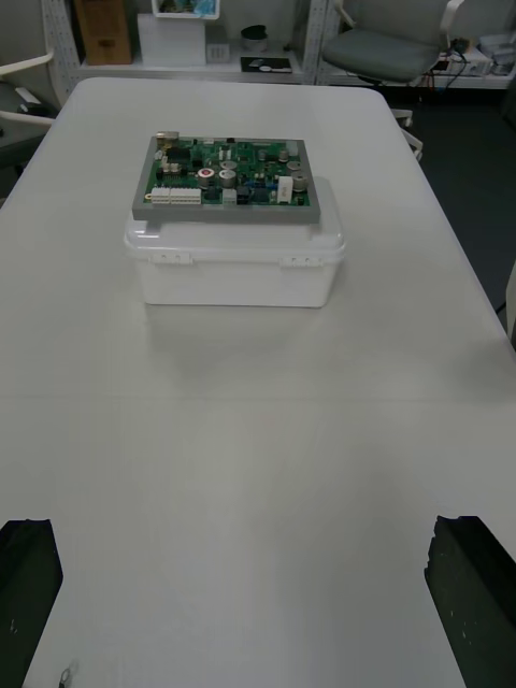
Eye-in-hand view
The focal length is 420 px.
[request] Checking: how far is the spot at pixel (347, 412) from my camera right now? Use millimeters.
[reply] Around 458 millimeters.
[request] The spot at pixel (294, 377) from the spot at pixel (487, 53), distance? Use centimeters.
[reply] Approximately 319.6 centimeters.
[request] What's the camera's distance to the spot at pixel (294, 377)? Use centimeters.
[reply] That's 48.4 centimeters.
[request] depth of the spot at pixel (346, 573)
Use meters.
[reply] Approximately 0.355 meters.
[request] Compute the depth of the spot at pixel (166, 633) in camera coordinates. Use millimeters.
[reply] It's 321 millimeters away.
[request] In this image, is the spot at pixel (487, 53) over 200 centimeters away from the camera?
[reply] Yep.
